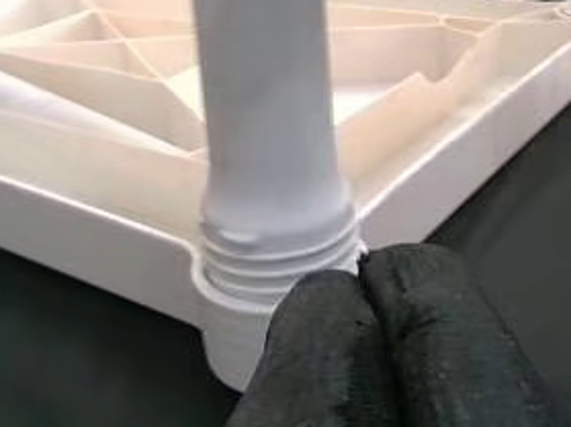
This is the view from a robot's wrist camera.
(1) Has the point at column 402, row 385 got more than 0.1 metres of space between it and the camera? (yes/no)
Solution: no
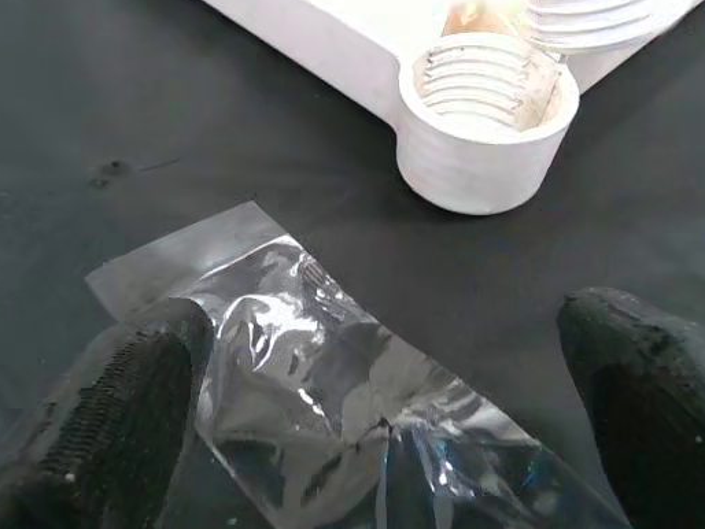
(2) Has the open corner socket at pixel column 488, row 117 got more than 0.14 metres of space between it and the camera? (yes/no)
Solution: yes
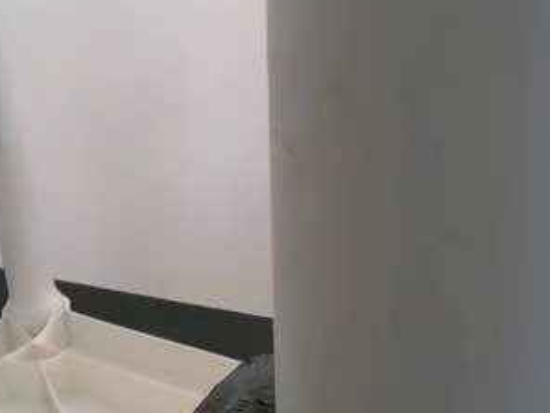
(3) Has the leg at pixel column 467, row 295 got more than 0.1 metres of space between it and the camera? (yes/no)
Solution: no
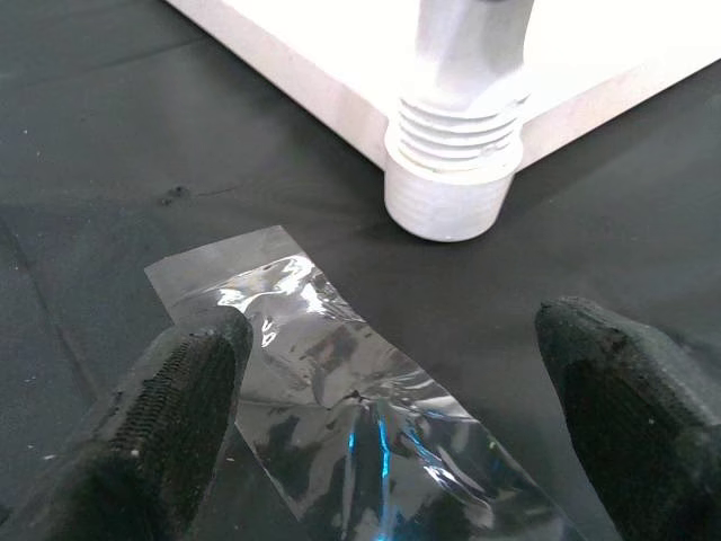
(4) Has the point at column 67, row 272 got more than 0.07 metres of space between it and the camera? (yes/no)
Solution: yes
